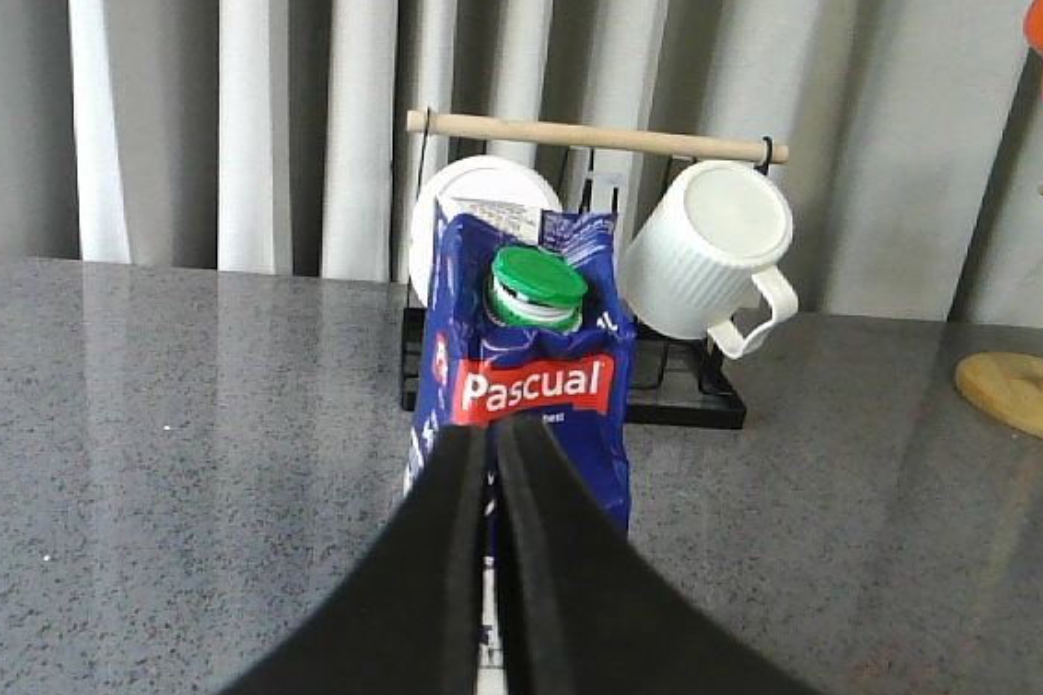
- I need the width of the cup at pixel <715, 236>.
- 3.9 inches
